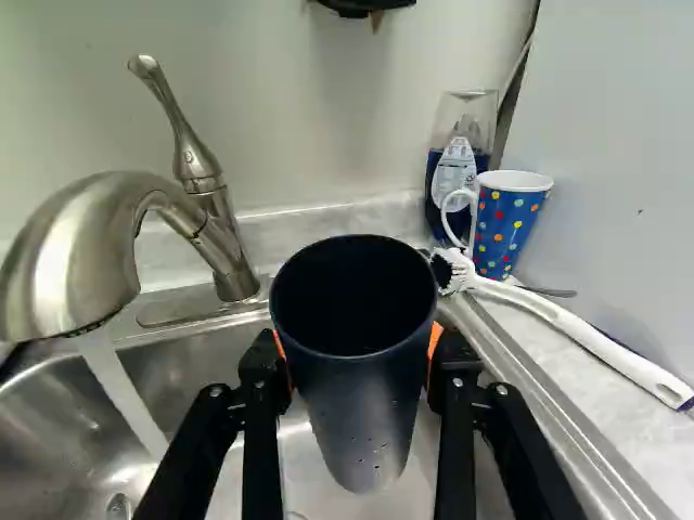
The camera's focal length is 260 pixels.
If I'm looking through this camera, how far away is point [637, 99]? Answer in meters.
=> 0.235 m
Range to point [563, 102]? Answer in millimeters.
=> 304 mm
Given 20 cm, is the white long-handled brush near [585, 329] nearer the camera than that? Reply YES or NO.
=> NO
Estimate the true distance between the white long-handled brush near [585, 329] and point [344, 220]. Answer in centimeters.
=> 34.6 cm
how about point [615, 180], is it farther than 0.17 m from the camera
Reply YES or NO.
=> YES
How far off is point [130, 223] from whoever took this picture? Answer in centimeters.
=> 13.1 cm
